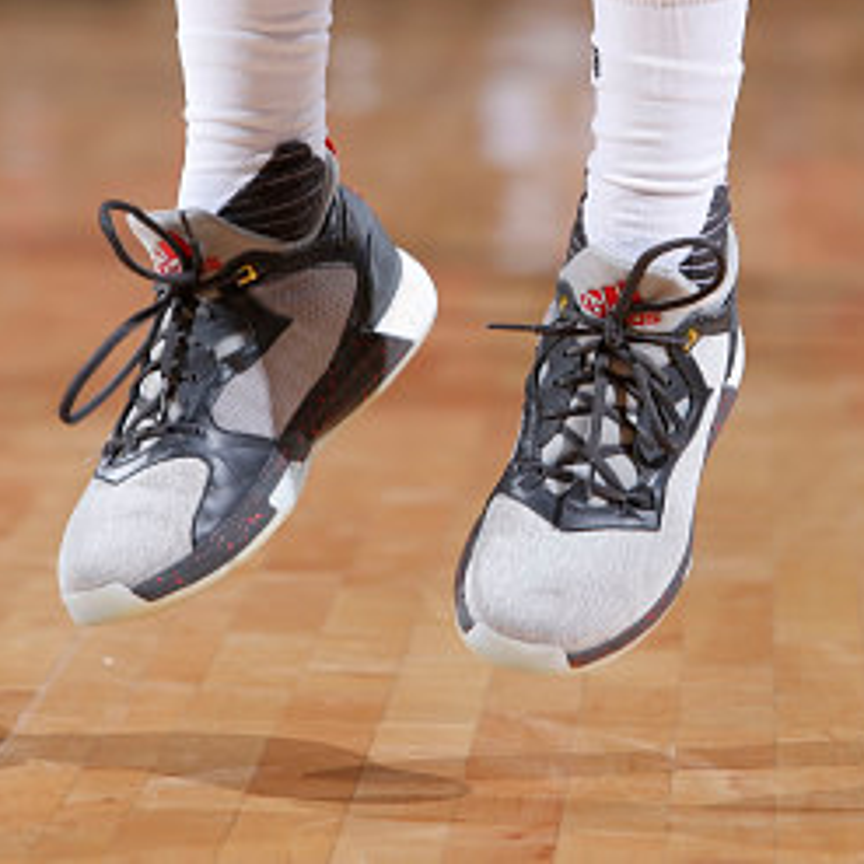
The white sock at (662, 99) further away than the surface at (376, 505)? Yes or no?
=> no
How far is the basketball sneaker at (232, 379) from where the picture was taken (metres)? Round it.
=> roughly 2.33 m
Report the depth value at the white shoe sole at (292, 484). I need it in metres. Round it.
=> roughly 2.32 m
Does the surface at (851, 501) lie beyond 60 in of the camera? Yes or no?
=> yes
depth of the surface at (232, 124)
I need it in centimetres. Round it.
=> roughly 237 cm
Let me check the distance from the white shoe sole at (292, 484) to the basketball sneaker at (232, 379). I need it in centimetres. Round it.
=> roughly 6 cm
